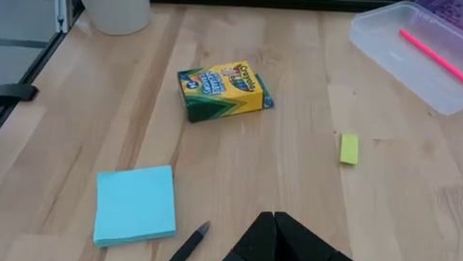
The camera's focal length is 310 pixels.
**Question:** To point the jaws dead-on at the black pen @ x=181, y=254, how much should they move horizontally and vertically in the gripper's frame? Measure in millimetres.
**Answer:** Left by 67 mm and down by 119 mm.

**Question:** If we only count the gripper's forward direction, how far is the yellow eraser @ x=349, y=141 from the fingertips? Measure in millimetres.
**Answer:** Around 266 mm.

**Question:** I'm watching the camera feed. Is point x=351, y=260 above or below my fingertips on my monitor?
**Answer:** Below.

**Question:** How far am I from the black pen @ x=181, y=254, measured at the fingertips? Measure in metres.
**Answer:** Around 0.202 m.

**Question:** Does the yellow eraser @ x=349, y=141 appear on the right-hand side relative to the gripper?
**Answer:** Yes.

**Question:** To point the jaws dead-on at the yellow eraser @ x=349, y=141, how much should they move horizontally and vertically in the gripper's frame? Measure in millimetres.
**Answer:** Right by 118 mm and down by 42 mm.

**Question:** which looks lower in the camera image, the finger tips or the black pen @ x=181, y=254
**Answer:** The black pen @ x=181, y=254.

